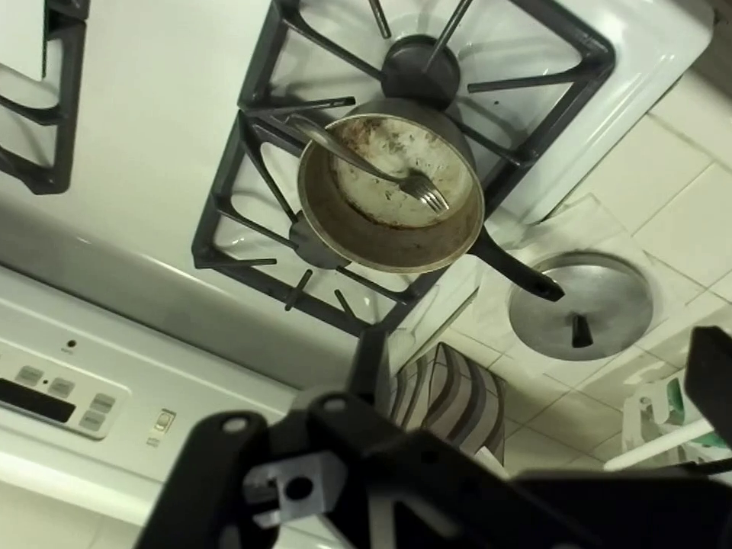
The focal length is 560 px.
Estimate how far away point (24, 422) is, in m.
0.528
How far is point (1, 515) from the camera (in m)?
0.575
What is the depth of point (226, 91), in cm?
52.6
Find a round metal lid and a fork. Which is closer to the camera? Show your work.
Round metal lid: at (608, 309), depth ≈ 60.0 cm
Fork: at (419, 187), depth ≈ 52.3 cm
Comparison: 52.3 < 60.0
Answer: fork
